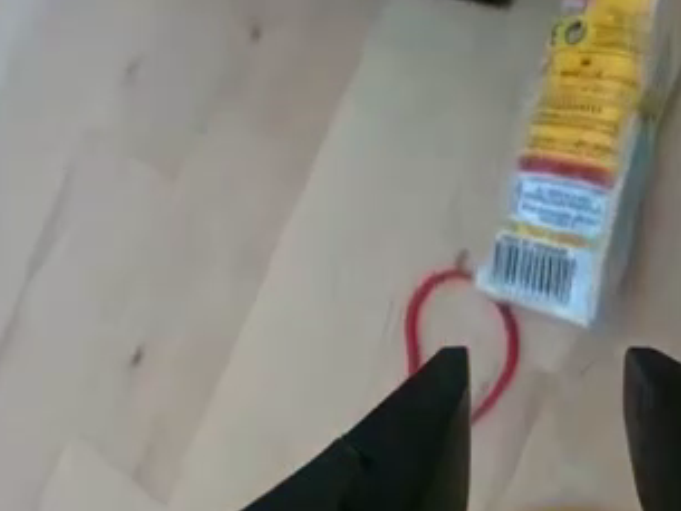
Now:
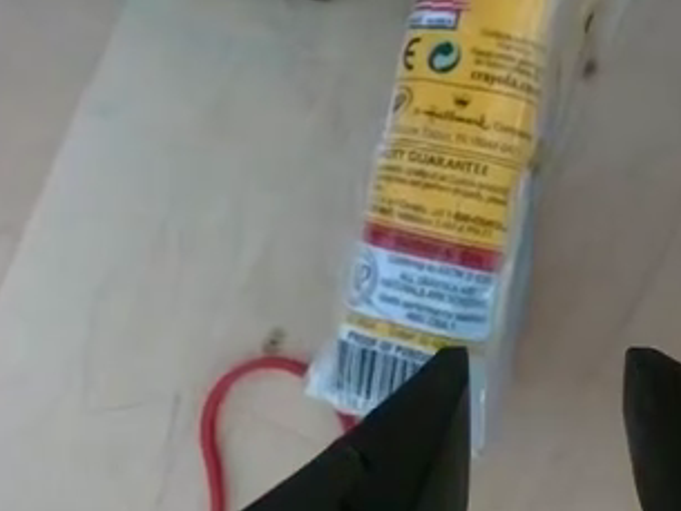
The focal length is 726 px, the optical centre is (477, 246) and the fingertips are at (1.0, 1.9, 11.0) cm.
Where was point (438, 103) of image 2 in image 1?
[570, 65]
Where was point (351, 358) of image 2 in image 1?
[502, 254]
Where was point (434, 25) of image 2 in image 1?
[570, 11]
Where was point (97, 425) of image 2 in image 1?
[341, 315]
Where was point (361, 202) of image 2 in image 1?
[517, 144]
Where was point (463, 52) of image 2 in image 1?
[588, 27]
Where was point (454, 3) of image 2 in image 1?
out of view
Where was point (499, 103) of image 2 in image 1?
[612, 61]
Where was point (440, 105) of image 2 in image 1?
[571, 66]
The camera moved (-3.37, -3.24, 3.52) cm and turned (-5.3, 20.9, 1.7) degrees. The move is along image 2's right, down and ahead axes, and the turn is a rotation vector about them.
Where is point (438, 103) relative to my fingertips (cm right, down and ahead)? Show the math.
In image 1: (570, 65)
Lens distortion: small
With the camera's turn undone = (570, 65) rotated by (5.3, -20.9, -1.7) degrees = (293, -13)
Disparity in x = 293 - 438 = -145 px
Pixels from centre = 293 - 477 = -184 px
Depth = (focal length · move right - pixels from centre · move ahead) / disparity = (726 · (-3.37) - (-184) · 3.52) / (-145) = (-2446.62 - (-647.68)) / (-145) = -1798.94 / (-145) = 12.4 cm
Right of the camera = (x - centre x) · depth / focal length = (438 - 477) · 12.4 / 726 = -0.7 cm
Down from the camera = (y - centre y) · depth / focal length = (103 - 246) · 12.4 / 726 = -2.4 cm
Offset = (right, down, depth) - fingertips = (-0.7, -2.4, 12.4) - (1.0, 1.9, 11.0) = (-1.7, -4.3, 1.4) cm
If I closed now, would that point be between the fingertips? no
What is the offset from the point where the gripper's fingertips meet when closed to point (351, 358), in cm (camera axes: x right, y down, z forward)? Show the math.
In image 1: (502, 254)
Lens distortion: small
With the camera's turn undone = (502, 254) rotated by (5.3, -20.9, -1.7) degrees = (227, 188)
Disparity in y = 188 - 358 = -170 px
Pixels from centre = 188 - 246 = -58 px
Depth = (focal length · move down - pixels from centre · move ahead) / disparity = (726 · (-3.24) - (-58) · 3.52) / (-170) = (-2352.24 - (-204.16)) / (-170) = -2148.08 / (-170) = 12.6 cm
Right of the camera = (x - centre x) · depth / focal length = (351 - 477) · 12.6 / 726 = -2.2 cm
Down from the camera = (y - centre y) · depth / focal length = (358 - 246) · 12.6 / 726 = 1.9 cm
Offset = (right, down, depth) - fingertips = (-2.2, 1.9, 12.6) - (1.0, 1.9, 11.0) = (-3.2, 0.0, 1.6) cm
If I closed now, would that point be between the fingertips? no
